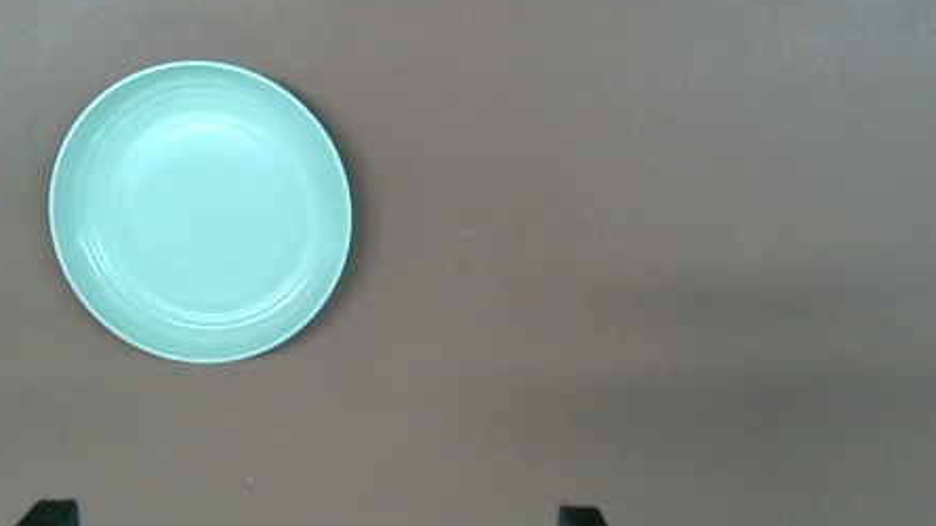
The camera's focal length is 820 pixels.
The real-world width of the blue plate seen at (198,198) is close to 198 mm.
